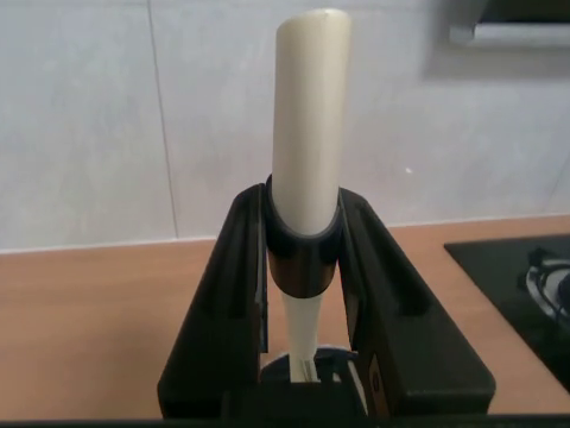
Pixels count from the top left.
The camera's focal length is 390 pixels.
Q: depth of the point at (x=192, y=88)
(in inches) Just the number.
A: 23.7
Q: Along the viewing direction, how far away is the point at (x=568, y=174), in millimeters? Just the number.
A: 842
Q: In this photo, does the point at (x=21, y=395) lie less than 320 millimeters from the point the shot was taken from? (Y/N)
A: N
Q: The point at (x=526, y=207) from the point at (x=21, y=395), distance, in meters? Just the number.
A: 0.981
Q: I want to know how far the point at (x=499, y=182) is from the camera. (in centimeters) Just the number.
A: 82.1
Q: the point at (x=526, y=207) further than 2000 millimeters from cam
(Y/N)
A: N
